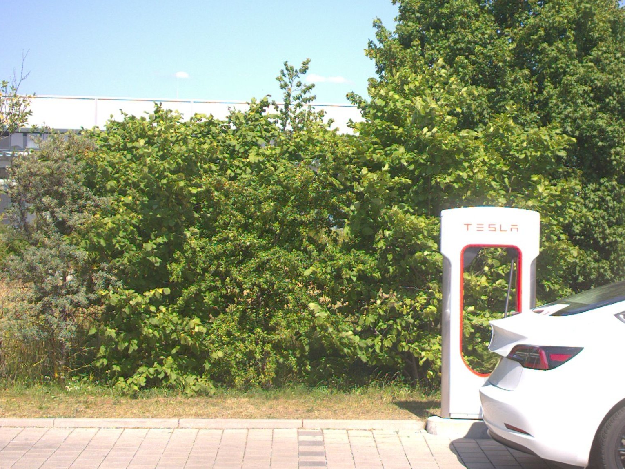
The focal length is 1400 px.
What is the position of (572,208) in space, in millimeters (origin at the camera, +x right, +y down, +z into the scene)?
(2482, -251, 13280)

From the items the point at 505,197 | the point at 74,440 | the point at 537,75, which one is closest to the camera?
the point at 74,440

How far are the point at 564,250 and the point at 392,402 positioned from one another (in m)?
2.24

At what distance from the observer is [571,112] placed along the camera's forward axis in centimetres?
1566

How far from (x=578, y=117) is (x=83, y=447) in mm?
7398

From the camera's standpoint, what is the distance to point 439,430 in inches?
442

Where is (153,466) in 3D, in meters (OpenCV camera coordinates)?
(-1.12, 1.62, 9.88)

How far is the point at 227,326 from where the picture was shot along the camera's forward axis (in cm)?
1373

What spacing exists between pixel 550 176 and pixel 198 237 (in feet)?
11.6

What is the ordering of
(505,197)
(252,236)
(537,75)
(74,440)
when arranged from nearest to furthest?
(74,440) < (505,197) < (252,236) < (537,75)

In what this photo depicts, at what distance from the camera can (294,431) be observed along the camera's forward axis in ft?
37.1

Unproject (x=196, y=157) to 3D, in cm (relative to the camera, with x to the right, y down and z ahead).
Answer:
(-106, -70, 1282)

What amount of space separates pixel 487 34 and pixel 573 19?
1.02 meters

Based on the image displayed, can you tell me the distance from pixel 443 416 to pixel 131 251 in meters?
3.36

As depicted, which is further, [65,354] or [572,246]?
[65,354]

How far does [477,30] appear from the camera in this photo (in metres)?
16.1

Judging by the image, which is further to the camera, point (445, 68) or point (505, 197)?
point (445, 68)

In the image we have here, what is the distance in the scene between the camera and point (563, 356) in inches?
347

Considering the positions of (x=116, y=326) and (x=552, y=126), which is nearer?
(x=116, y=326)

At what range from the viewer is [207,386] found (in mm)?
13359

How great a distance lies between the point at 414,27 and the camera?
56.9 feet

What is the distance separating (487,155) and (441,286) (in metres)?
1.39

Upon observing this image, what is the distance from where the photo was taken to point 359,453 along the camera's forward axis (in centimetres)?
1052
